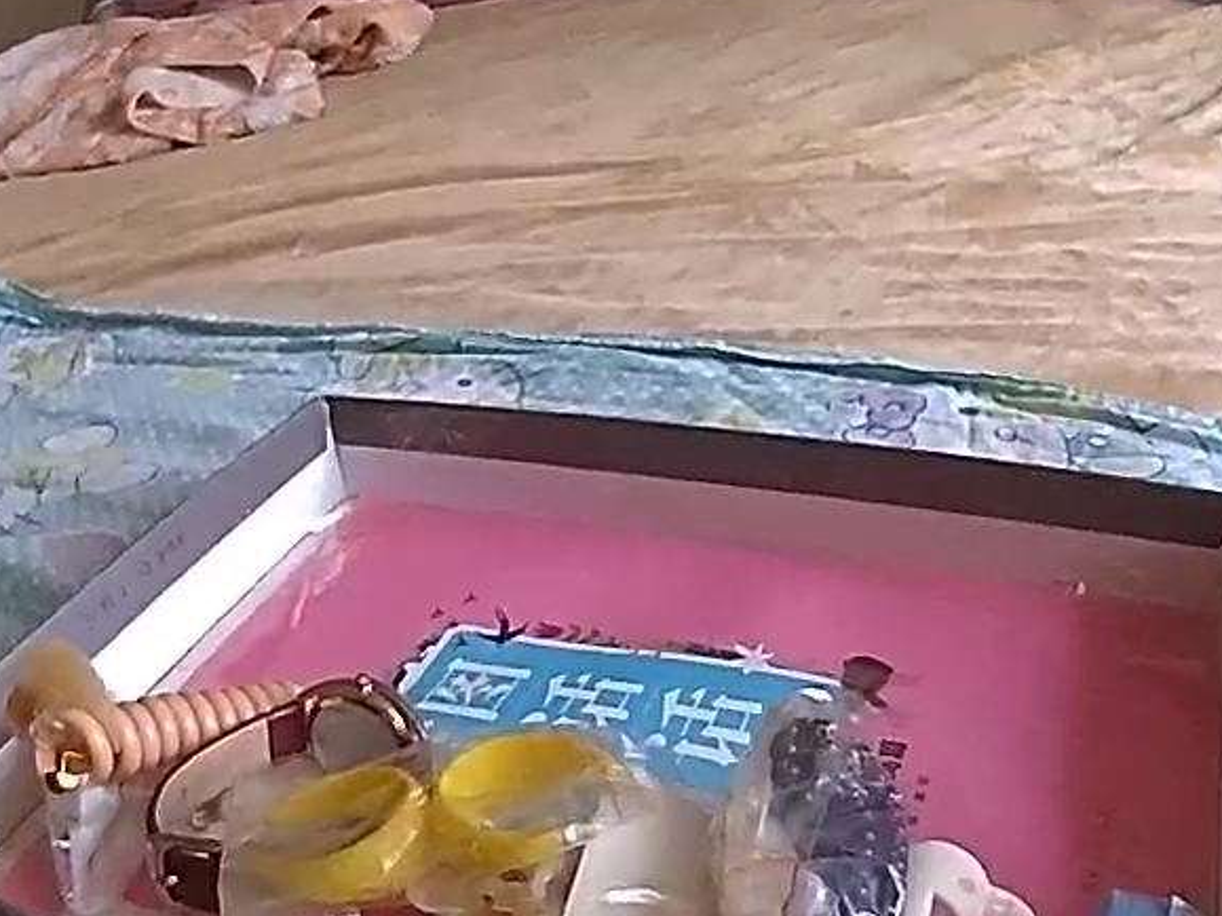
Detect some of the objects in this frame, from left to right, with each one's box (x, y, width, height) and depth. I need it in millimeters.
1. spiral hair tie: [6, 644, 294, 147], 278 mm
2. yellow hair tie: [234, 762, 197, 146], 240 mm
3. yellow hair tie: [431, 728, 189, 148], 242 mm

